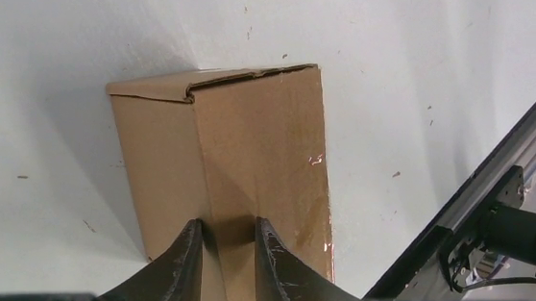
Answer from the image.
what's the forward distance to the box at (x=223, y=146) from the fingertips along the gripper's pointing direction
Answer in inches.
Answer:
0.4
